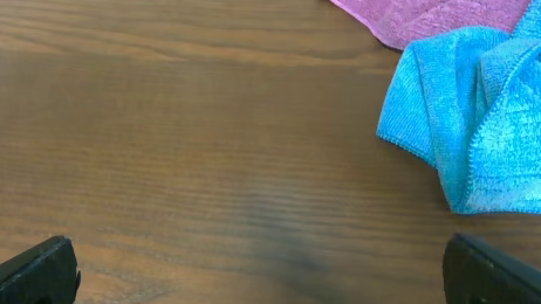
How far must I translate sideways so my jaws align with the blue cloth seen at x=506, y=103? In inches, please. A rough figure will do. 5 inches right
Forward gap along the approach axis between gripper tips and the blue cloth? In inches, please. A rough figure will do. ~5 inches
